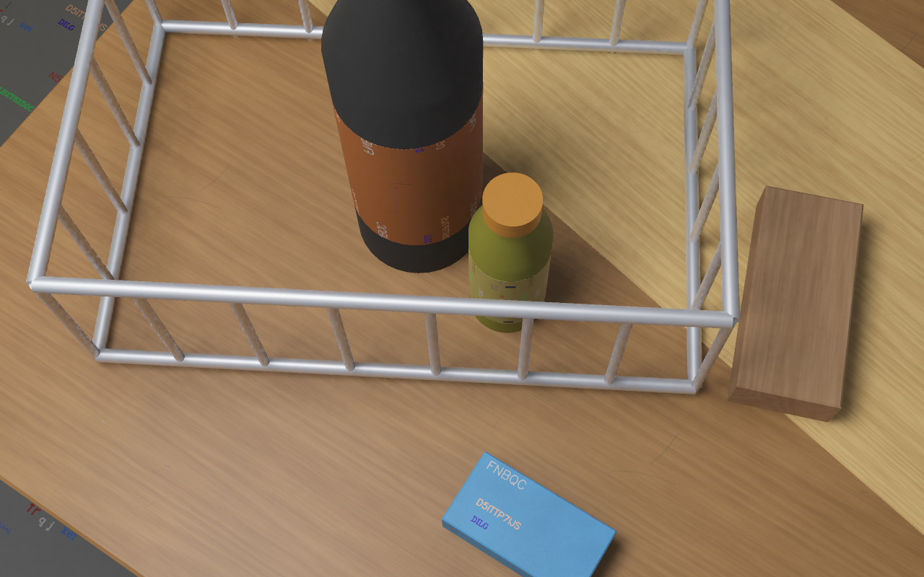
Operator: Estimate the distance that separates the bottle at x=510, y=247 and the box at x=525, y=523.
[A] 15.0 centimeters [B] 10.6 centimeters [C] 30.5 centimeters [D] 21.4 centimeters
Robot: A
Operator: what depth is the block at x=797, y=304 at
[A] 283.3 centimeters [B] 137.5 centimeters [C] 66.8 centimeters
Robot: C
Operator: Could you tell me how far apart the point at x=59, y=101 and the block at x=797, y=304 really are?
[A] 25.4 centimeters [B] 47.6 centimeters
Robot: B
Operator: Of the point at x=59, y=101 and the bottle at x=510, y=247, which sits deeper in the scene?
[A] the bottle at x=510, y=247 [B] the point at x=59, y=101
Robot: B
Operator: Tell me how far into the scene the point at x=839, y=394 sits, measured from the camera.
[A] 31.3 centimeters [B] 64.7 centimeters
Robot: B
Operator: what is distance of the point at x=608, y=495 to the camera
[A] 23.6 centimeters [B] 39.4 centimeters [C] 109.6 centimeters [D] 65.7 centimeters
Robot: D
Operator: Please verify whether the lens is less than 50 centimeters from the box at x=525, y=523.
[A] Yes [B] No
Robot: B
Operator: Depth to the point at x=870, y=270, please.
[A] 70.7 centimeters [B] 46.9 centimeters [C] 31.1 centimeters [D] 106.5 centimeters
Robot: A
